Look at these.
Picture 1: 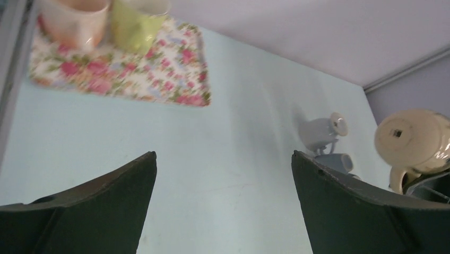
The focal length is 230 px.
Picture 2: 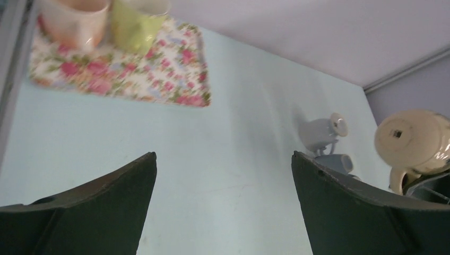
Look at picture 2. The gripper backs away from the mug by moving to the right.
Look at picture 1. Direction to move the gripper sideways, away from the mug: right.
